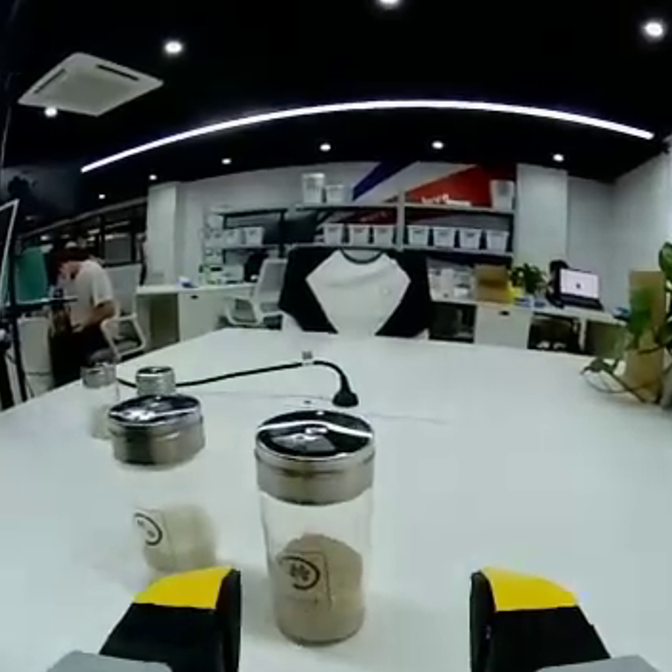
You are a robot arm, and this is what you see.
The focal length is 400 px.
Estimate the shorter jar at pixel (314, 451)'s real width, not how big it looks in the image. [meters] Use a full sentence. A grasp on the shorter jar at pixel (314, 451) requires a jaw opening of about 0.048 m.
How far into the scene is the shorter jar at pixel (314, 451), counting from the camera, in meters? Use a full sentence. From where the picture was taken, the shorter jar at pixel (314, 451) is about 0.161 m away.
